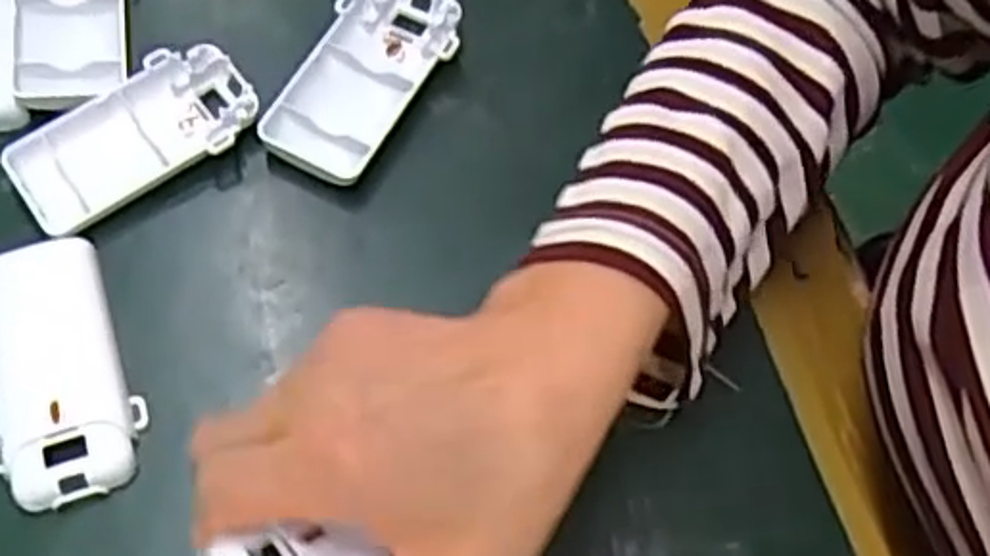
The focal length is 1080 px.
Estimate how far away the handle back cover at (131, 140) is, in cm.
41.8
